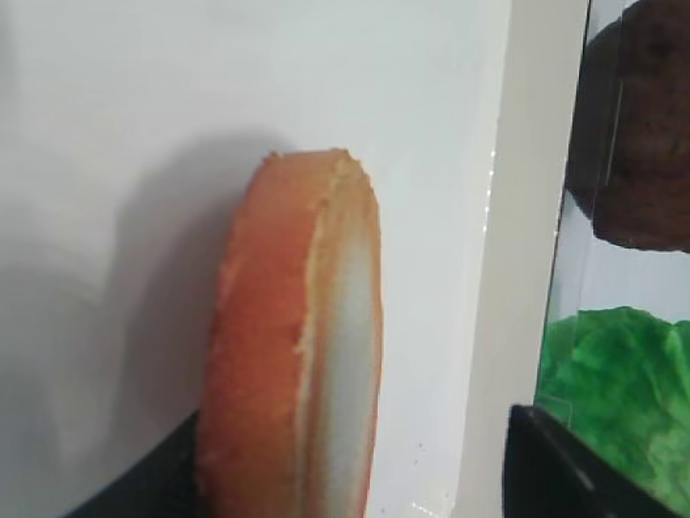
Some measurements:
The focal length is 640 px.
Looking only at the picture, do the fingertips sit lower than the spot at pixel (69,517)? No.
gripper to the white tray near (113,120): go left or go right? Left.
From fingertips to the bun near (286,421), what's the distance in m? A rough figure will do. 0.04 m.
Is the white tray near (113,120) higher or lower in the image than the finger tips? Higher.
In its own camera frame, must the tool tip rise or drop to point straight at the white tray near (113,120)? Up.
